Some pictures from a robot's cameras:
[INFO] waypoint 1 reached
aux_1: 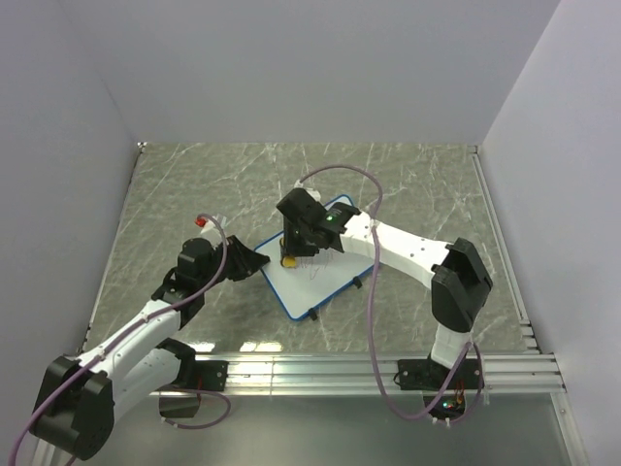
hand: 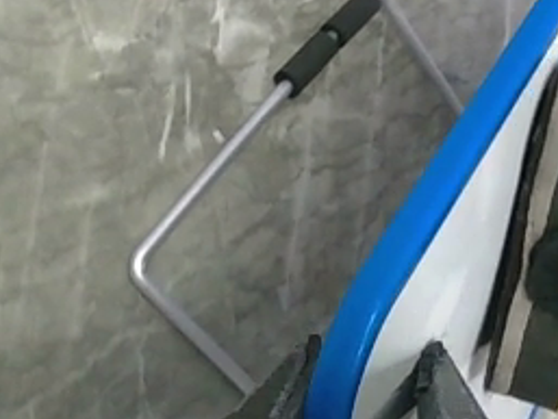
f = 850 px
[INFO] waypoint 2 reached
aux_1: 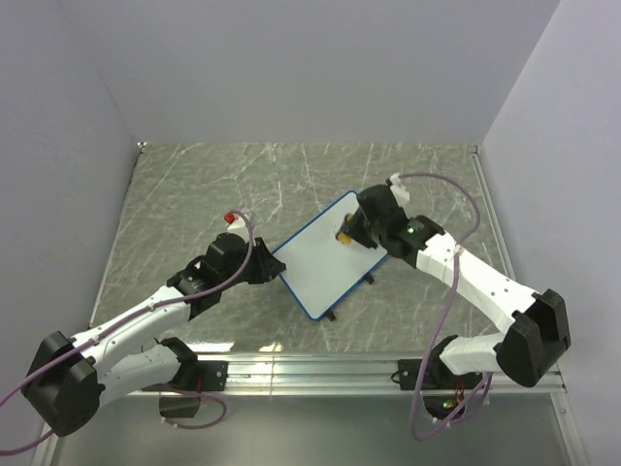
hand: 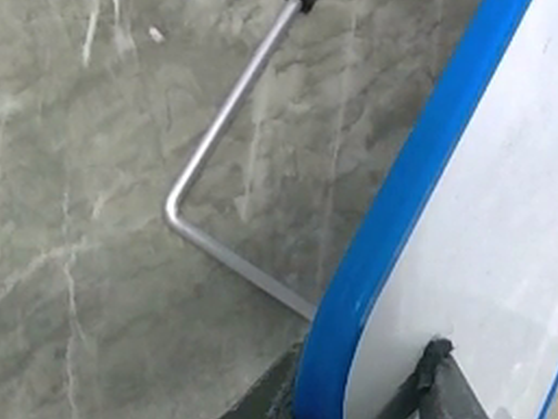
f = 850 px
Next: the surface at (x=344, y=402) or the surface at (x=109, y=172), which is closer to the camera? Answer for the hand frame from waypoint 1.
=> the surface at (x=344, y=402)
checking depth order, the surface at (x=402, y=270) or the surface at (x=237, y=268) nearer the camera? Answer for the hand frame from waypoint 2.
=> the surface at (x=402, y=270)
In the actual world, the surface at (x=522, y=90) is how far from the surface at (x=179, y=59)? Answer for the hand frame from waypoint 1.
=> 15.6 cm
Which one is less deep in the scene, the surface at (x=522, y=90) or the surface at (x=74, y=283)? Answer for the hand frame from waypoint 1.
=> the surface at (x=522, y=90)
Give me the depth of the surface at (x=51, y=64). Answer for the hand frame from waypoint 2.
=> 24.4 cm
